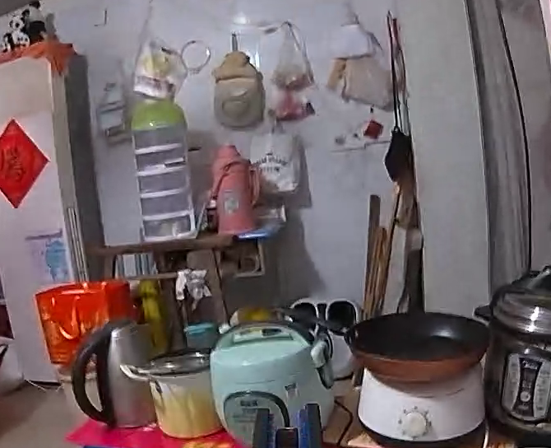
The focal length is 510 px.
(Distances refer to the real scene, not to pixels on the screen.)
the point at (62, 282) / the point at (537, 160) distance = 230 cm
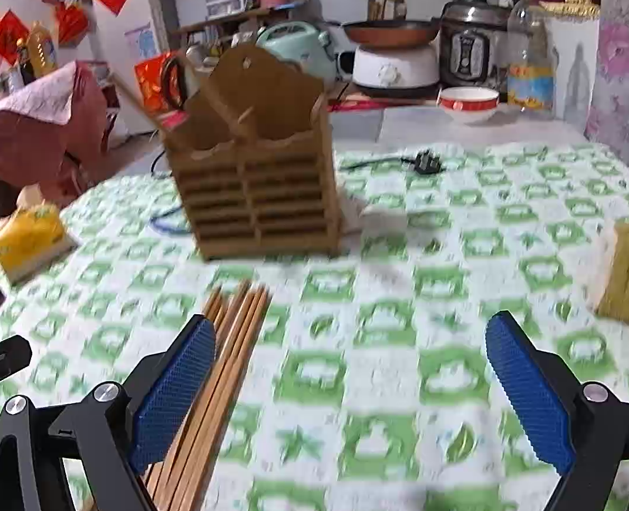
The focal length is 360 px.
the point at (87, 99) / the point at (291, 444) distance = 208 cm
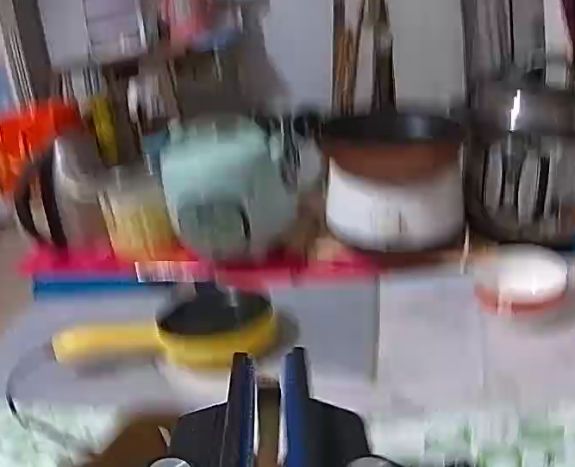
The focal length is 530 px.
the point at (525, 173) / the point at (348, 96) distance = 160 cm
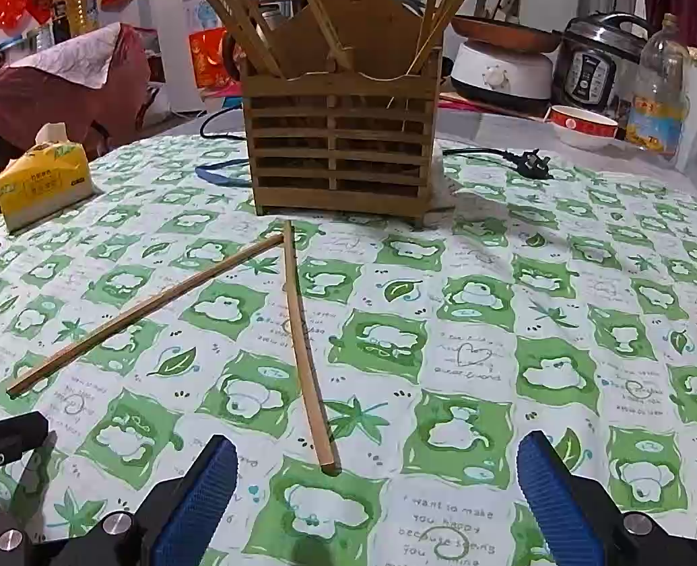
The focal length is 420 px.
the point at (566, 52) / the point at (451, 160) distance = 56 cm
